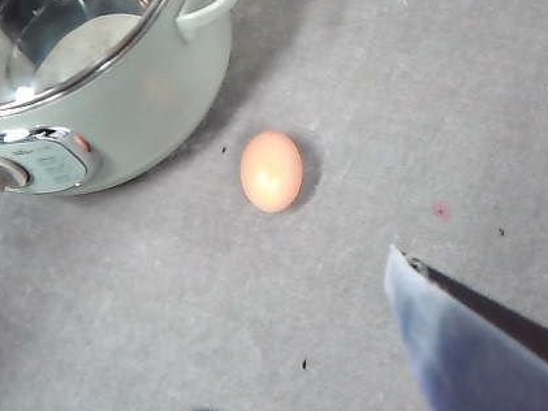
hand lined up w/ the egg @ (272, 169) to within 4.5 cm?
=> No
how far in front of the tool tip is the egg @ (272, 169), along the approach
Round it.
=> 24 cm
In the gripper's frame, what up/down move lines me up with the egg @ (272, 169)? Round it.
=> 8 cm down
